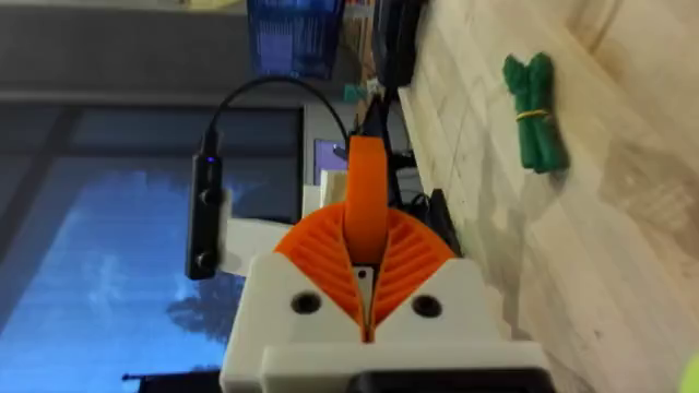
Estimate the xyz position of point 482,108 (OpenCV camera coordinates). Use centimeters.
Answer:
(14.5, -9.3, 45.2)

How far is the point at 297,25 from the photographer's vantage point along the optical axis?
144.6 cm

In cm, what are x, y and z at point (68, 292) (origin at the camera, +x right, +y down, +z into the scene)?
(-145.3, 51.5, 202.5)

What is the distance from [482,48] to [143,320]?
7.124 ft

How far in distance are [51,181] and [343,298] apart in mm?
2781

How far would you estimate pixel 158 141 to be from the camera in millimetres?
2571

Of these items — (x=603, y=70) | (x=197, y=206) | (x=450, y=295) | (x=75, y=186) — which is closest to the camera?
(x=450, y=295)

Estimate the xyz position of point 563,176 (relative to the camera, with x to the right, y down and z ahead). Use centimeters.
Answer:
(16.1, -1.1, 30.9)

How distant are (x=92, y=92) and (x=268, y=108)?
111.9 cm

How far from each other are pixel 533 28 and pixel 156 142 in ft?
8.652

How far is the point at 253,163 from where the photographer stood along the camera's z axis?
2.511m

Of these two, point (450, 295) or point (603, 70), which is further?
point (603, 70)

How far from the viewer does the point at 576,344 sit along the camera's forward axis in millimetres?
293

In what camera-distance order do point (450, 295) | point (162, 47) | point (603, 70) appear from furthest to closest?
point (162, 47) → point (603, 70) → point (450, 295)

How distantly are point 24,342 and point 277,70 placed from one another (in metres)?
1.765

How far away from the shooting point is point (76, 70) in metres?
2.526

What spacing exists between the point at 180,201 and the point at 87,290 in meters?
0.667

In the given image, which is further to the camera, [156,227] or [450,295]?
[156,227]

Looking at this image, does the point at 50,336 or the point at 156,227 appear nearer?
the point at 50,336

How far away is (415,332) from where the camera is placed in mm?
98

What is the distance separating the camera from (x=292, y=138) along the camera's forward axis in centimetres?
265.7

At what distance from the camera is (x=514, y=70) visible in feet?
1.070

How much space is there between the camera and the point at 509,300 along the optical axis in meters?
0.391
